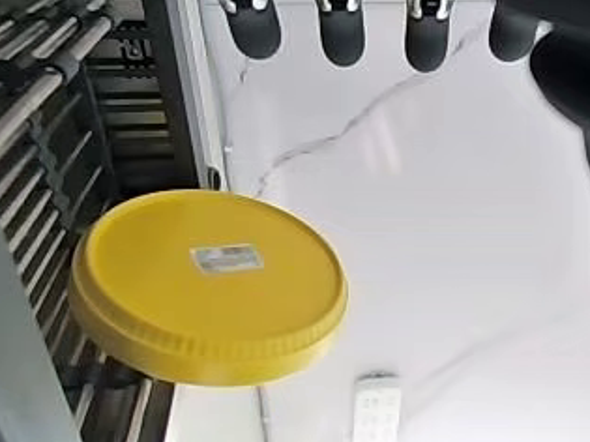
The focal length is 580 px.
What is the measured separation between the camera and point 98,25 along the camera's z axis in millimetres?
342

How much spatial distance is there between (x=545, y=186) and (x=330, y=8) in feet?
2.18

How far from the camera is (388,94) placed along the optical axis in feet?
2.20

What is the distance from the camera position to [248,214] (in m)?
0.50

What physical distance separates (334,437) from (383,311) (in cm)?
28.5

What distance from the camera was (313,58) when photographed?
0.65 m

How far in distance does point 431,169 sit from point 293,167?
0.17 metres

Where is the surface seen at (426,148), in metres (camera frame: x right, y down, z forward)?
(0.161, -0.091, 0.711)

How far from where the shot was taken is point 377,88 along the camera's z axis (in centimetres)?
66.7

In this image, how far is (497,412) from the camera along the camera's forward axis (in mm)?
1014

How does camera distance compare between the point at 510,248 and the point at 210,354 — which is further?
the point at 510,248

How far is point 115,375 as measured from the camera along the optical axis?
385 millimetres

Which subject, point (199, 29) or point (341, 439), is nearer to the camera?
point (199, 29)

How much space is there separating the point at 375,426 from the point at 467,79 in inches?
23.54

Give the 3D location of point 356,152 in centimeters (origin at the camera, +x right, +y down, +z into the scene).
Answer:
(7.4, -8.5, 71.5)

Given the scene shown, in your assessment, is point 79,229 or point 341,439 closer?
point 79,229

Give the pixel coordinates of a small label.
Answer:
[229, 255]

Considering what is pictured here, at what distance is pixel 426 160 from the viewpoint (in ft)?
2.37
